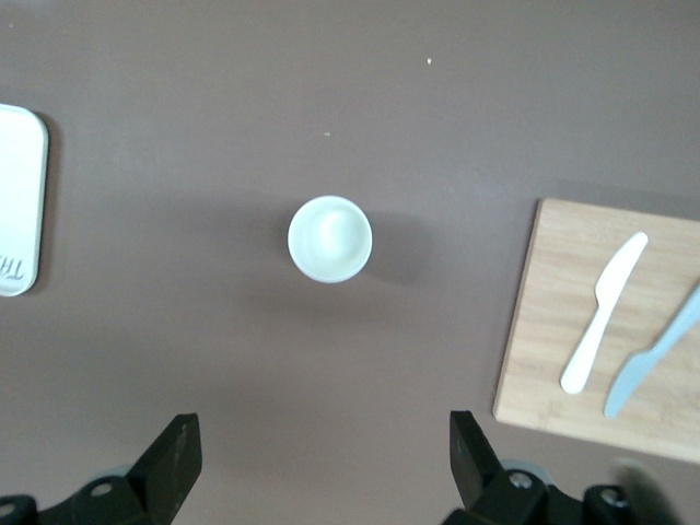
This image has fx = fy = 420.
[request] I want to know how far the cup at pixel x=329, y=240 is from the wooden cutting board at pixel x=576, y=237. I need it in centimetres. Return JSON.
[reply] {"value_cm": 24.6}
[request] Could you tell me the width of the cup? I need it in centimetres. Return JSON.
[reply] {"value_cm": 7.5}
